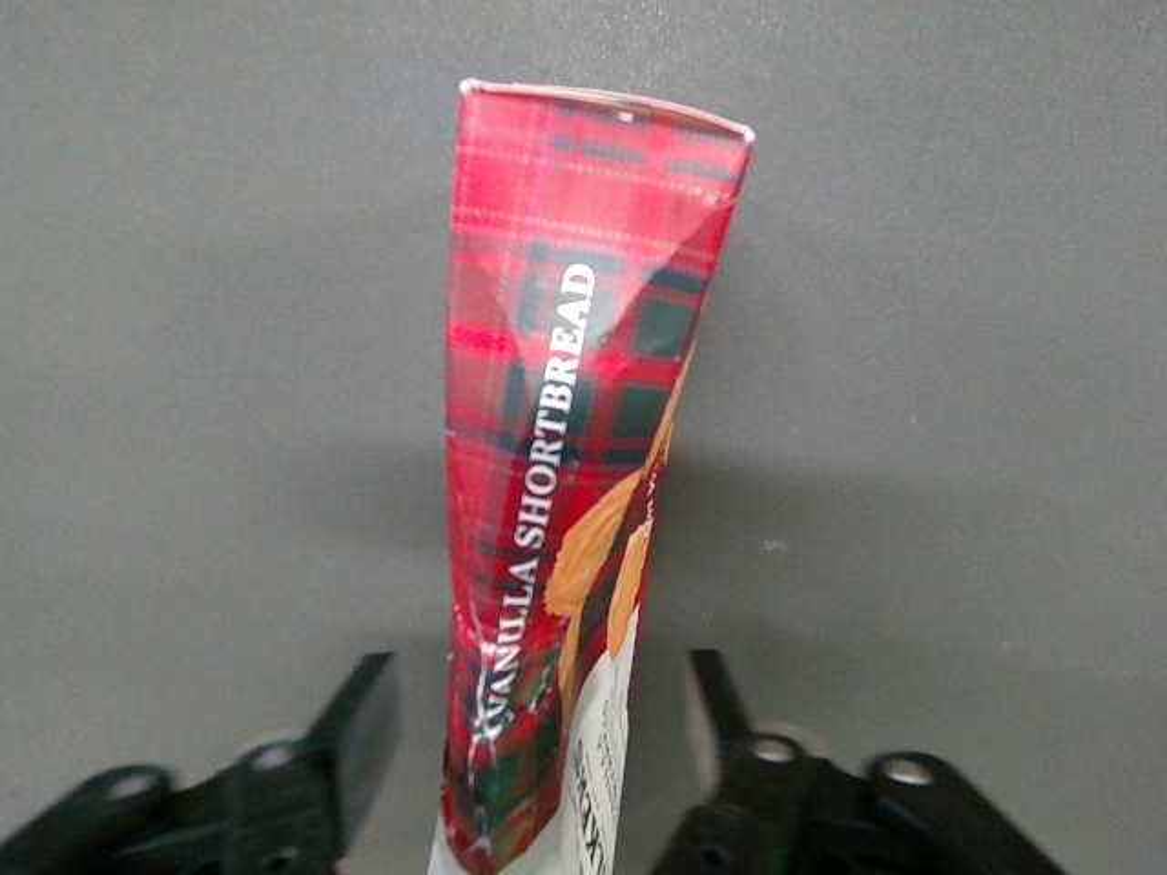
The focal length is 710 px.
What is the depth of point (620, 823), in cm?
25.2
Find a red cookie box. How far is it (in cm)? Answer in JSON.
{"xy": [575, 458], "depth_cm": 10.5}
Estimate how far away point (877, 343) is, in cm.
20.6
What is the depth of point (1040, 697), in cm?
23.1
